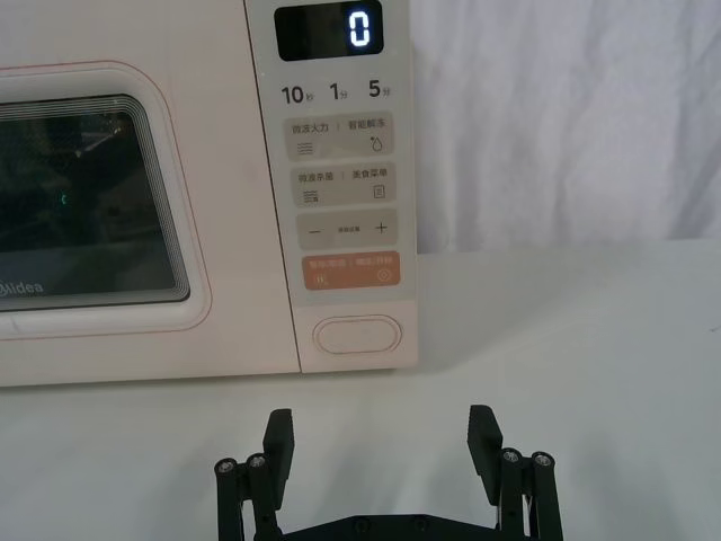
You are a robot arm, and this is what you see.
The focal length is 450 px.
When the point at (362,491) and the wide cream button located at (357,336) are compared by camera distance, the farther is the wide cream button located at (357,336).
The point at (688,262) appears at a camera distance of 45 cm.
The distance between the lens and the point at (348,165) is 25 cm.
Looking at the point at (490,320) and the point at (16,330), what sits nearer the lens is the point at (16,330).
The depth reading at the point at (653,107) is 51 cm.
